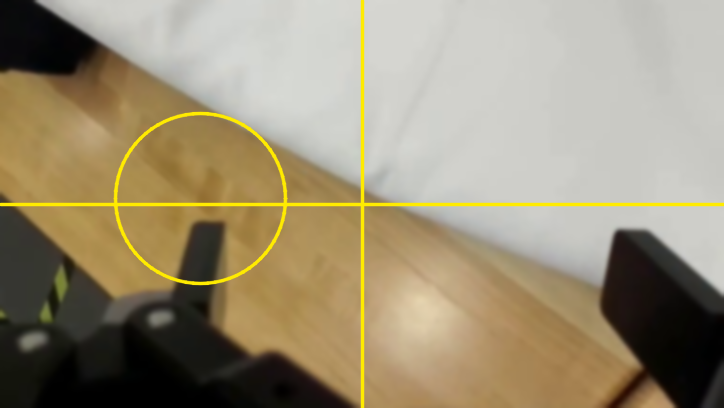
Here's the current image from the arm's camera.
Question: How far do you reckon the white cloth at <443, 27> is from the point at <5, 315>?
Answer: Approximately 1.834 metres.

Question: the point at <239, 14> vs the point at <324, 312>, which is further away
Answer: My answer is the point at <324, 312>.

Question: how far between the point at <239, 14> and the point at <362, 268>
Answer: Somewhere around 0.144 metres.

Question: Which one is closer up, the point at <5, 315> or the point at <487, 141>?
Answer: The point at <487, 141> is closest.

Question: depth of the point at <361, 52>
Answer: It's 0.317 metres away.

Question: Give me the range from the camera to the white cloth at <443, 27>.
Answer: 0.311 metres or so.

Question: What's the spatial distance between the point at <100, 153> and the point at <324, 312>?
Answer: They're about 0.175 metres apart.

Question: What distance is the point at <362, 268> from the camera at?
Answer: Its depth is about 0.370 metres.

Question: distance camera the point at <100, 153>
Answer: Somewhere near 0.425 metres.

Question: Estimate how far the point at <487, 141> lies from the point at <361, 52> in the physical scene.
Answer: I get 0.069 metres.

